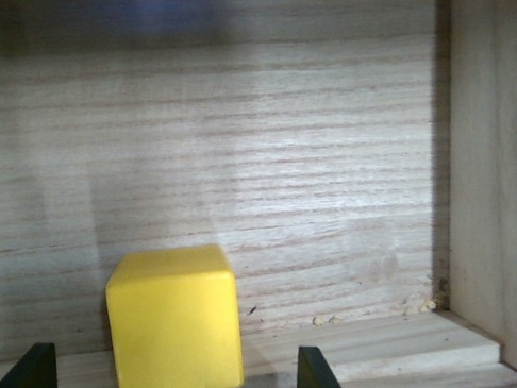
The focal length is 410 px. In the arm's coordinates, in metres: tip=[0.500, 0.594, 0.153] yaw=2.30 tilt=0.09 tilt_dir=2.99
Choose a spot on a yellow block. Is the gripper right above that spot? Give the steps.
Yellow block: at (176, 322)
Going straight down, the gripper lands at: (180, 356)
Error right in the image: about -0.002 m
Error up in the image: about 0.018 m
Image right, in the arm's axes = (cos(yaw), sin(yaw)) = (cos(2.30), sin(2.30)) = (-0.666, 0.746)
Image up, in the arm's axes = (-sin(yaw), cos(yaw)) = (-0.746, -0.666)
Move = error right * image right + error up * image up = -0.002 * (-0.666, 0.746) + 0.018 * (-0.746, -0.666) = (-0.012, -0.013) m
Target = tip + move = (0.500, 0.594) + (-0.012, -0.013) = (0.488, 0.581) m
Distance to move = sqrt((-0.012)^2 + (-0.013)^2) = 0.018 m
Lined up (within 0.02 m)? 0.018 < 0.02, so yes
